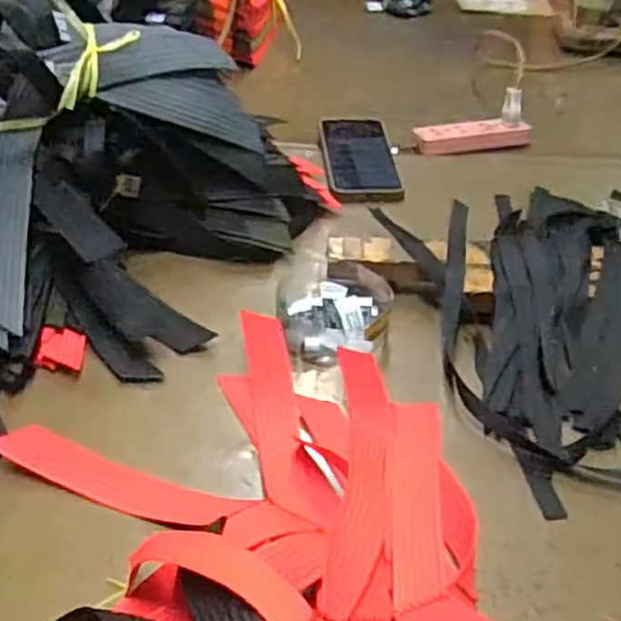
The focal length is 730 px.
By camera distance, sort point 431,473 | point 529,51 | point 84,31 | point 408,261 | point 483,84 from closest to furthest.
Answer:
point 431,473 < point 84,31 < point 408,261 < point 483,84 < point 529,51

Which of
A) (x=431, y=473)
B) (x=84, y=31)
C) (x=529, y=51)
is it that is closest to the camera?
(x=431, y=473)

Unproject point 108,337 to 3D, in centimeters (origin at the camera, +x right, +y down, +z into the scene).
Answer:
(-16.9, 2.3, 60.9)

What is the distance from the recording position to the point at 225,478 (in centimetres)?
51.3

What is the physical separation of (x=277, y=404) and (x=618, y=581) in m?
0.268

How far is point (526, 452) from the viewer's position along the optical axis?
0.549 metres

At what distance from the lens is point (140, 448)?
53.5 cm

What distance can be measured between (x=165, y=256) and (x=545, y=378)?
14.49 inches

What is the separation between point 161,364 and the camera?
59.7 cm

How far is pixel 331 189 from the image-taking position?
2.673 ft

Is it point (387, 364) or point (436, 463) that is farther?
point (387, 364)

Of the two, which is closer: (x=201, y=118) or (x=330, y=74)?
(x=201, y=118)

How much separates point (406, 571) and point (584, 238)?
1.262 ft

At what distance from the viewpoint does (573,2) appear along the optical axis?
4.067ft

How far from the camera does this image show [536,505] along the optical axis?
0.513m

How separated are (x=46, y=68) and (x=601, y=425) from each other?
50.5 cm

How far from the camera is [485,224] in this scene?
30.22 inches

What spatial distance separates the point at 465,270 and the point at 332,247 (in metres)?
0.121

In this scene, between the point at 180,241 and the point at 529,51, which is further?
the point at 529,51

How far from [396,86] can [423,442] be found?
0.719 m

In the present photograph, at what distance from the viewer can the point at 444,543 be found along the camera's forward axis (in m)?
0.442

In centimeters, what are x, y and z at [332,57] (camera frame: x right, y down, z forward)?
(3.2, -37.9, 113.8)

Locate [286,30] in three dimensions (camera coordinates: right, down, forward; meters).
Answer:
(-0.037, -0.423, 1.151)
